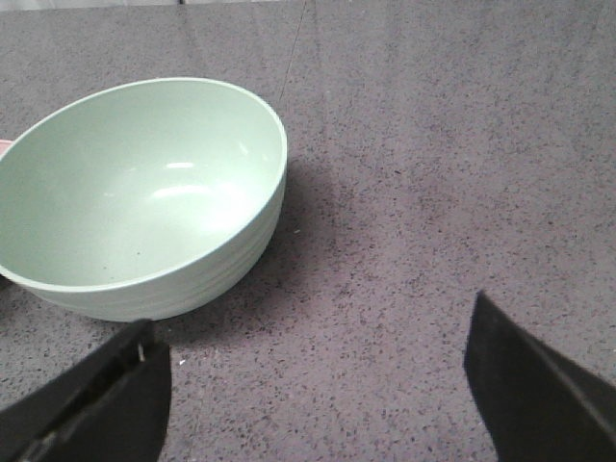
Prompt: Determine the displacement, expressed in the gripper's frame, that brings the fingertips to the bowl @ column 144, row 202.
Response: Left 137 millimeters, down 54 millimeters and forward 274 millimeters

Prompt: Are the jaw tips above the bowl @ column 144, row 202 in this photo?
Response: No

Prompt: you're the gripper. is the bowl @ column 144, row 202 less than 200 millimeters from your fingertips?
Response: No

